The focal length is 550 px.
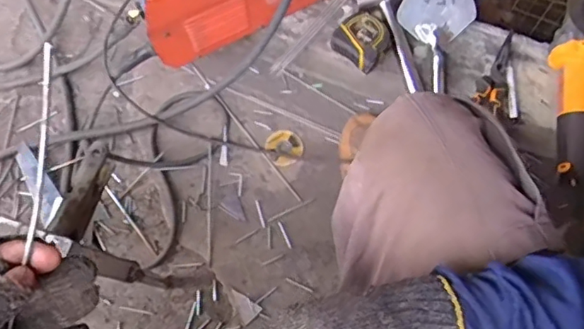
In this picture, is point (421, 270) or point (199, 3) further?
point (199, 3)

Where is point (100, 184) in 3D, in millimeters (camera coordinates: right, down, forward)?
(-243, 25, 691)

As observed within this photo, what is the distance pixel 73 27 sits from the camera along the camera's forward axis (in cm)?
99.9

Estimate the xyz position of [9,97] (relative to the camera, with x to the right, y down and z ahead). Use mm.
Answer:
(-505, -119, 975)

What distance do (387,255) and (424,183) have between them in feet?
0.203

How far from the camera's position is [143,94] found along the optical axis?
3.110ft

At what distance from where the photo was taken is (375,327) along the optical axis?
0.311 m

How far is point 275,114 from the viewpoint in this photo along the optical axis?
0.936 metres

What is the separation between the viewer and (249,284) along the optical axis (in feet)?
2.796

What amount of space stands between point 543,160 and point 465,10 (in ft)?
0.890

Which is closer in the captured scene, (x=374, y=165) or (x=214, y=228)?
(x=374, y=165)

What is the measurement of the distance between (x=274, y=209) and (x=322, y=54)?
264mm

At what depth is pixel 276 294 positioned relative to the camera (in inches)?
33.16

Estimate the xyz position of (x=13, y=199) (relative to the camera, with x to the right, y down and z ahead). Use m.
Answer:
(-0.460, 0.057, 0.904)

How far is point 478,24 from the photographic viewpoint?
0.871 meters

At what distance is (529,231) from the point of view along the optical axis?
38.2 cm

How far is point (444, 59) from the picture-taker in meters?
0.834

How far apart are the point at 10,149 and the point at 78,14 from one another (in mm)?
275

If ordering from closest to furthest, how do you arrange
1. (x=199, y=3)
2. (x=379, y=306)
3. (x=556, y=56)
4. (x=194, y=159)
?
1. (x=379, y=306)
2. (x=199, y=3)
3. (x=556, y=56)
4. (x=194, y=159)

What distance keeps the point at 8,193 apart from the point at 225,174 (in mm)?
360

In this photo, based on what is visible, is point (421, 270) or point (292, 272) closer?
point (421, 270)

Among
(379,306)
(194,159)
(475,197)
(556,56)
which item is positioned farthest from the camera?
(194,159)

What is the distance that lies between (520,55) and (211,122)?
518mm
